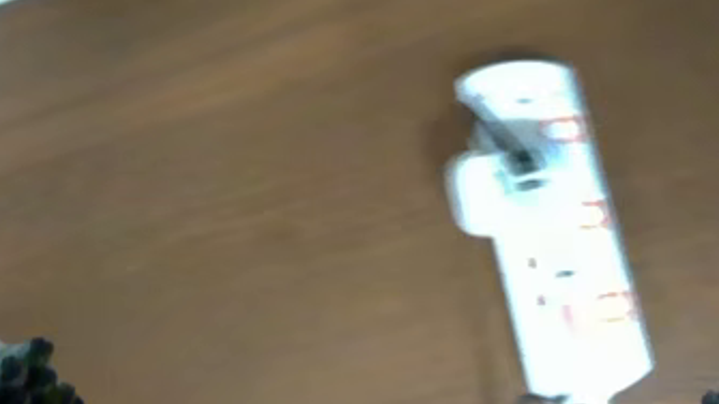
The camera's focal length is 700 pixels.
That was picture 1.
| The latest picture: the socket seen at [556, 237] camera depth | 0.417 m |
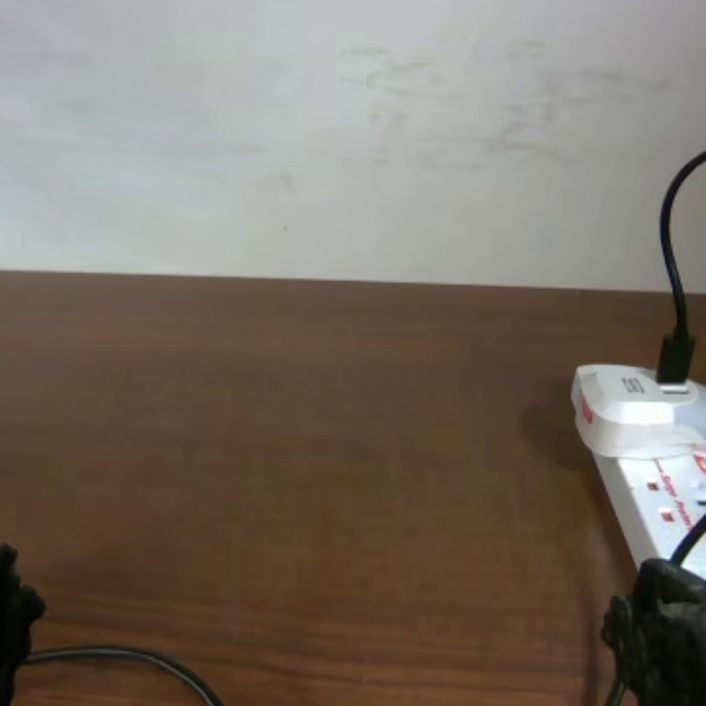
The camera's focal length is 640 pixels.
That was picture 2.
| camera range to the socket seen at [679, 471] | 0.339 m |
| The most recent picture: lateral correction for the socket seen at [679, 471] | Right |
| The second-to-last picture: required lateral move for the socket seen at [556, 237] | Right |
